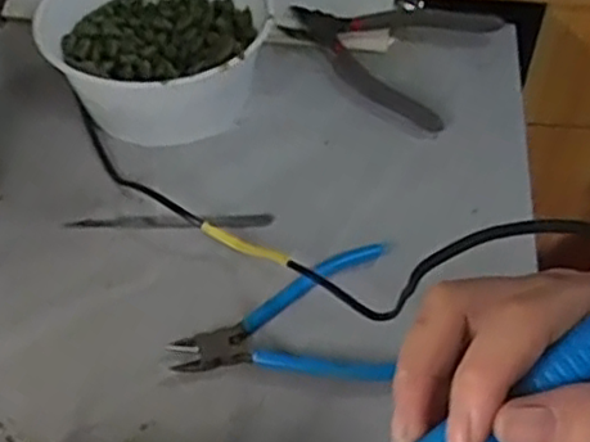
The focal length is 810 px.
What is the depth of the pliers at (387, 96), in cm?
66.8
